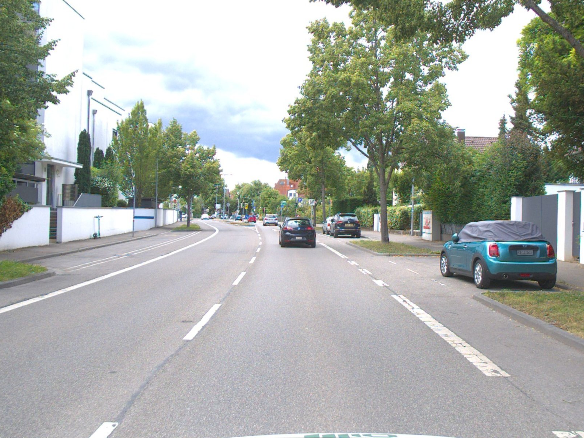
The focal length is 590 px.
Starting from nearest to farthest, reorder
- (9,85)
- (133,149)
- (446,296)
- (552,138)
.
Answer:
(446,296)
(9,85)
(552,138)
(133,149)

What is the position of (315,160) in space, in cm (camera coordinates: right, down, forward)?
(201, -479, 5038)

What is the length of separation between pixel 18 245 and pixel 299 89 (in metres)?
12.7

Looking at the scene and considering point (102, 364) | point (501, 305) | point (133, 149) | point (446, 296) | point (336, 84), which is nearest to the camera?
point (102, 364)

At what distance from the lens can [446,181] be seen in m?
30.5

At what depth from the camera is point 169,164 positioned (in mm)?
54338

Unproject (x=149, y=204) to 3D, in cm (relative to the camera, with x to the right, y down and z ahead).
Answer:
(-1282, -127, 5380)

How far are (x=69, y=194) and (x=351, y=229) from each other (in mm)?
17884

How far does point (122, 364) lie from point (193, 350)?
870mm

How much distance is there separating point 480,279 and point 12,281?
33.8 feet

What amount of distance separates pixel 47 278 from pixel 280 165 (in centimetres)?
3793

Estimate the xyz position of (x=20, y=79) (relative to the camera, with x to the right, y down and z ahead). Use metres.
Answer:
(-6.62, -3.24, 14.72)

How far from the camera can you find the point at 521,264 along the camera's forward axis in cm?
1226

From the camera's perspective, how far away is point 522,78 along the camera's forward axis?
15.9 metres

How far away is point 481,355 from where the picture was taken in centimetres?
650

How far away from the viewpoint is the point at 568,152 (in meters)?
15.1

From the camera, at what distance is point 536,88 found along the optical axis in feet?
51.1

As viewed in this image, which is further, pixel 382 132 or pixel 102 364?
pixel 382 132

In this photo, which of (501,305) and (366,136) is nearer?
(501,305)

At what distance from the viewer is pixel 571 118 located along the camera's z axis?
44.9 ft

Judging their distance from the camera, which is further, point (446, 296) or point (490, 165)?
point (490, 165)

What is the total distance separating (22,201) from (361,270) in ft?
44.4

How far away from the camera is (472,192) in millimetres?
26434
